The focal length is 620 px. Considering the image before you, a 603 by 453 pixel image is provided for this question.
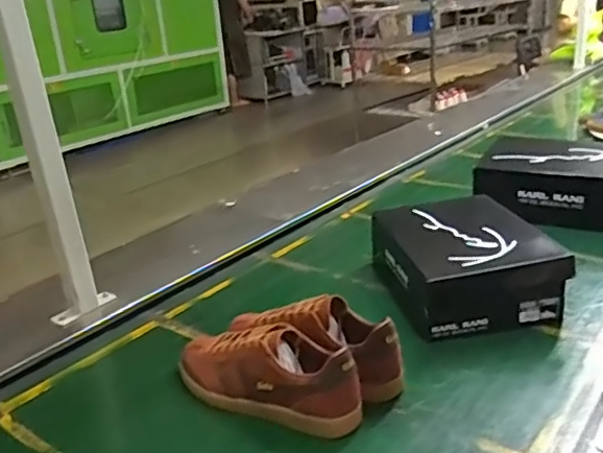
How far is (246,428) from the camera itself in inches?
31.49

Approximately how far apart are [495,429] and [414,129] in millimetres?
1392

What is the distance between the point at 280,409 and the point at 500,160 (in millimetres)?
872

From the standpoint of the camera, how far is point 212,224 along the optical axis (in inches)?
58.81

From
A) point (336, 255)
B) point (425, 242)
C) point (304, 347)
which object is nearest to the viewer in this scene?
point (304, 347)

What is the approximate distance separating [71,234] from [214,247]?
1.679ft

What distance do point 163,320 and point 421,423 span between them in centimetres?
48.9

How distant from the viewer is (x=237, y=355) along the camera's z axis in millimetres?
816

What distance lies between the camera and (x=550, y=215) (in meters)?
1.345

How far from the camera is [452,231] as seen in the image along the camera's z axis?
3.579ft

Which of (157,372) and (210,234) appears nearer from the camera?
(157,372)

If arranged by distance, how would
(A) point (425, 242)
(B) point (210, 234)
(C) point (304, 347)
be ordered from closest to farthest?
(C) point (304, 347)
(A) point (425, 242)
(B) point (210, 234)

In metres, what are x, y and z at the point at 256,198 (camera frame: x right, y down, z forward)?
(-0.111, -0.068, 1.512)

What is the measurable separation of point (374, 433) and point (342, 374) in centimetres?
8.8

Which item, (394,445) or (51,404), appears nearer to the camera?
(394,445)

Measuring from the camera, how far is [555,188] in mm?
1298

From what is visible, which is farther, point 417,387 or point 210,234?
point 210,234

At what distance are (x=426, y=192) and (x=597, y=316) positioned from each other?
0.710m

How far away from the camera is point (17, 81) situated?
36.13 inches

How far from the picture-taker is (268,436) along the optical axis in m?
0.782

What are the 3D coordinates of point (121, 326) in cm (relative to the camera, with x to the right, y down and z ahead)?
(-30.8, 17.1, 105.9)

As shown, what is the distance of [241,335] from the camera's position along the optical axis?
0.861 metres

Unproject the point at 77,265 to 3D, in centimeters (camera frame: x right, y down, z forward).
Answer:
(-37.6, 6.6, 103.8)
